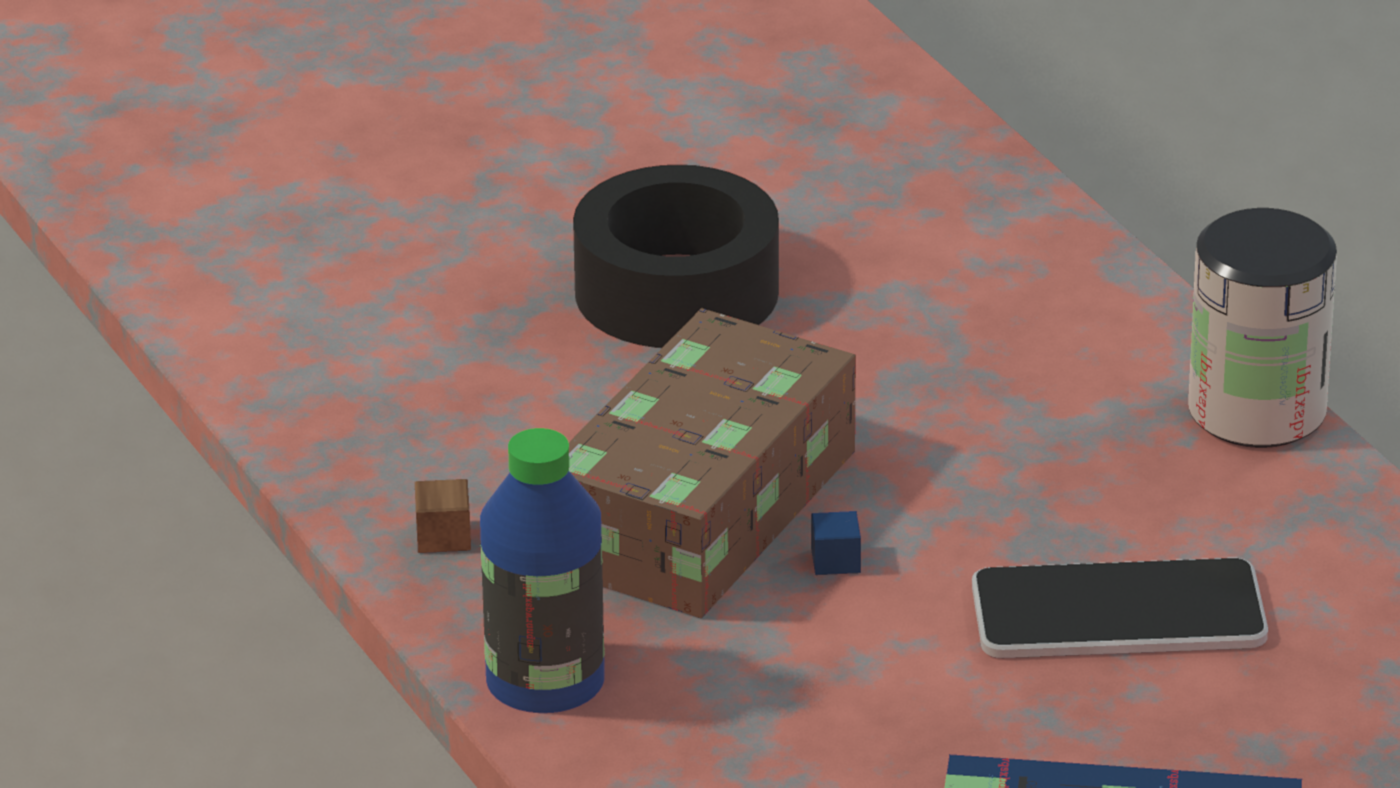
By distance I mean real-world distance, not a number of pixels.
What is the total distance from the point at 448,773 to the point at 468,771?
1.106 meters

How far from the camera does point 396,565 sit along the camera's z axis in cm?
295.5

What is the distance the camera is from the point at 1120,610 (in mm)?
2904

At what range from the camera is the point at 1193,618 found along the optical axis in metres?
2.897

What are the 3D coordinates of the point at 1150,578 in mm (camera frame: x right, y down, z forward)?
(232, 95, 2926)

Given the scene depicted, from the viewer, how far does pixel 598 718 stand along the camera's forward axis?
2846 millimetres

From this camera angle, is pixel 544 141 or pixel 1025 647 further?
pixel 544 141

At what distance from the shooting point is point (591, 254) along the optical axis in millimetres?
3112

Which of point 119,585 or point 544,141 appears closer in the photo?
point 544,141

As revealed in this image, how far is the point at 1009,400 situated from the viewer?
3075mm

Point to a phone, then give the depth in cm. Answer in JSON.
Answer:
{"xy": [1119, 607], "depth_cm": 290.6}

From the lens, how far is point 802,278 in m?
3.176

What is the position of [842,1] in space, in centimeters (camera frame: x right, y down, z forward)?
(8.6, -23.6, 342.6)

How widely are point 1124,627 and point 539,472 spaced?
0.323 meters

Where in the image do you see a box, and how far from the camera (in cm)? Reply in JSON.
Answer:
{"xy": [712, 456], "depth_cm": 292.2}

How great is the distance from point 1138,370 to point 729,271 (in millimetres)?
229

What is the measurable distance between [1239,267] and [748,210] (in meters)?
0.306

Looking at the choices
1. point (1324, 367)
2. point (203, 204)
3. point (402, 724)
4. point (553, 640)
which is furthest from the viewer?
point (402, 724)

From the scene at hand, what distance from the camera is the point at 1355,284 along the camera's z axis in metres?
4.453
